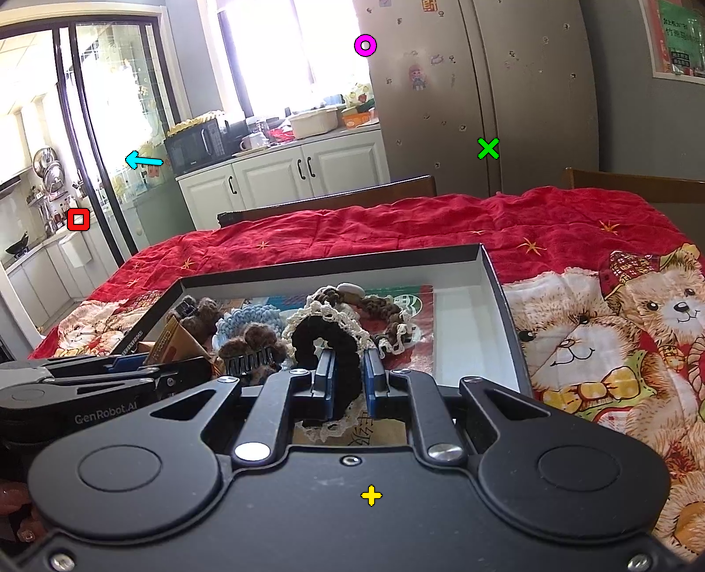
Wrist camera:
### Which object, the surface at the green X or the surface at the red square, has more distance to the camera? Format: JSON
{"answer": "surface at the red square"}

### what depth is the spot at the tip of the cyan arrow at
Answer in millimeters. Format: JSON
{"answer_mm": 1588}

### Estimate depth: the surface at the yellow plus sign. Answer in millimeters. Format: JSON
{"answer_mm": 46}

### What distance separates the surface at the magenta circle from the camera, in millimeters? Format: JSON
{"answer_mm": 997}

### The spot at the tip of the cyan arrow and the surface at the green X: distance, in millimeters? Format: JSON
{"answer_mm": 1961}

